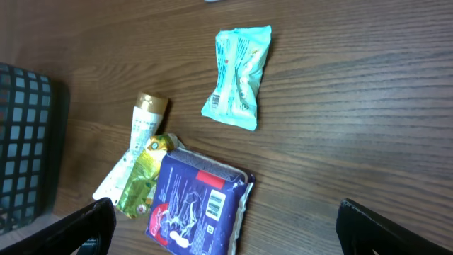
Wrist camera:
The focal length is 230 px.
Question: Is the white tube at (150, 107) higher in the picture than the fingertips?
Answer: yes

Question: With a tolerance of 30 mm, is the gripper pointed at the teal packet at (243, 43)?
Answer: no

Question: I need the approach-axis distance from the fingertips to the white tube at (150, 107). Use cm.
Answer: 26.0 cm

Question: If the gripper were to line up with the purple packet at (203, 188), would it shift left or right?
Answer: left

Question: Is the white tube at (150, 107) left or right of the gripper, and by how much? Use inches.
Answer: 4.5 in left

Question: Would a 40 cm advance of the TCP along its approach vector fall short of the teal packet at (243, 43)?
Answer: no

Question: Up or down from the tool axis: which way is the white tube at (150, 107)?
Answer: down

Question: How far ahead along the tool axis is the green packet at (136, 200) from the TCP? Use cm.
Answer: 19.4 cm

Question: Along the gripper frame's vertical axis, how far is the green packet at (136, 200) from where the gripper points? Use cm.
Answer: 17.4 cm down

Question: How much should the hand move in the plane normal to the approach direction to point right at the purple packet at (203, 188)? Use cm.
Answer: 2.6 cm left, 11.2 cm down

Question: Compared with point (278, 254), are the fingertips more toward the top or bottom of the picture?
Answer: top

